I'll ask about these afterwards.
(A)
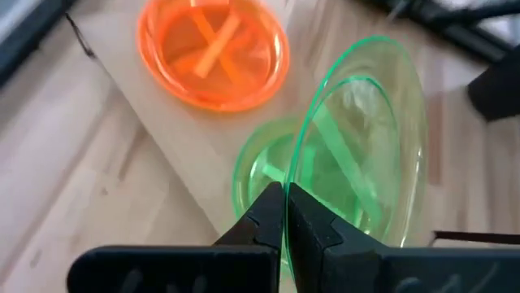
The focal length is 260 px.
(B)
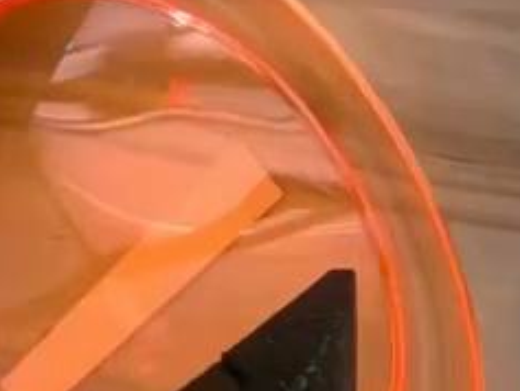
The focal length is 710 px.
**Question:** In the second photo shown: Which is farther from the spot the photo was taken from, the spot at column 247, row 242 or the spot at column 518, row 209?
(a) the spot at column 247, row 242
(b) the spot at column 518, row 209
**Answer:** (a) the spot at column 247, row 242

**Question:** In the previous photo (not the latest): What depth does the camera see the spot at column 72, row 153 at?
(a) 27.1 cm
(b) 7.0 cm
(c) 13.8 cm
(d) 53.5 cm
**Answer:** (a) 27.1 cm

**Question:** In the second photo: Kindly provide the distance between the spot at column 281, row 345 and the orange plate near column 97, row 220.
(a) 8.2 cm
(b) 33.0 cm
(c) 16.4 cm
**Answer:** (a) 8.2 cm

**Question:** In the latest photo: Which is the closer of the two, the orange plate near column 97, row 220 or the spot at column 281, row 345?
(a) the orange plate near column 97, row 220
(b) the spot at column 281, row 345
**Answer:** (b) the spot at column 281, row 345

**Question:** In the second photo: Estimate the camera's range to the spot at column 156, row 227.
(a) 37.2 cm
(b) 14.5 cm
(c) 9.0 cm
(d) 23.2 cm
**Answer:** (b) 14.5 cm

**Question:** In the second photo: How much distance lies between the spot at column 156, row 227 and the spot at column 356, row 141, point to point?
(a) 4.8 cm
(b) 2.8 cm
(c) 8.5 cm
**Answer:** (a) 4.8 cm

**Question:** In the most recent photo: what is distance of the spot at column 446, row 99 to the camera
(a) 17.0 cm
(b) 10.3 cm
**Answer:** (b) 10.3 cm

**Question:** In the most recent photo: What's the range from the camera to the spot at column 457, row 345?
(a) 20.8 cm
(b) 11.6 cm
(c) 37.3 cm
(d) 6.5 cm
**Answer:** (b) 11.6 cm

